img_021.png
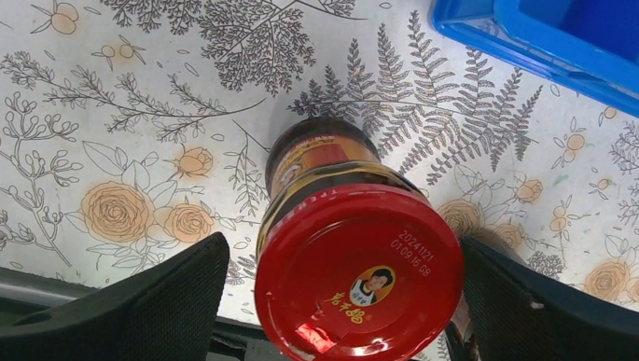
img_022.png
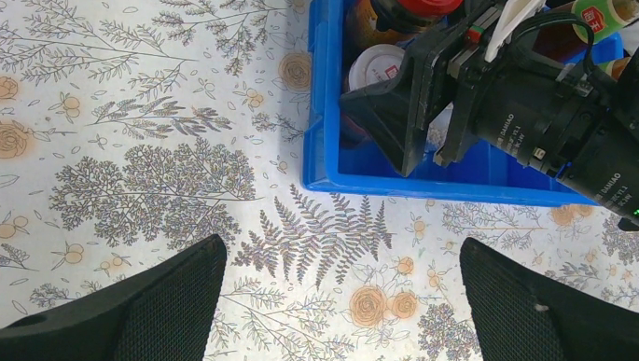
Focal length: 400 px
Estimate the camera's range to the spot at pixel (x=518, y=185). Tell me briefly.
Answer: 0.438 m or so.
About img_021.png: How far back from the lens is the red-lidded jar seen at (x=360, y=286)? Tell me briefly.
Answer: About 0.118 m from the camera.
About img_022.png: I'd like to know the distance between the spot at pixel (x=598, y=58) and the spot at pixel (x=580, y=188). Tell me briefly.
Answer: roughly 0.332 m
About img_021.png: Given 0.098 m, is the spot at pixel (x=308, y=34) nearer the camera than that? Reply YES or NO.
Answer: NO
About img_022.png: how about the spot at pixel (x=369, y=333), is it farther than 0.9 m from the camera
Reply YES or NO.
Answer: NO
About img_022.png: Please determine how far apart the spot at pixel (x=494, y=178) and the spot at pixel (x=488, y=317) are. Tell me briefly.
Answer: About 0.368 m, straight-line.
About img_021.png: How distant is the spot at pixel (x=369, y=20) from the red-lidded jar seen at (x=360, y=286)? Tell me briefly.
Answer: Around 0.161 m.
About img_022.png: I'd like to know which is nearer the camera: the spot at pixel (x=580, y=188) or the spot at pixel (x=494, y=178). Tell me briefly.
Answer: Should be the spot at pixel (x=580, y=188).
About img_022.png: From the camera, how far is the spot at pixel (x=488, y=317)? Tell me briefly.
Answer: Close to 0.115 m.
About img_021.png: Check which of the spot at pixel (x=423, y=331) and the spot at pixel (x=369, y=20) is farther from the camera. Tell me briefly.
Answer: I think the spot at pixel (x=369, y=20).
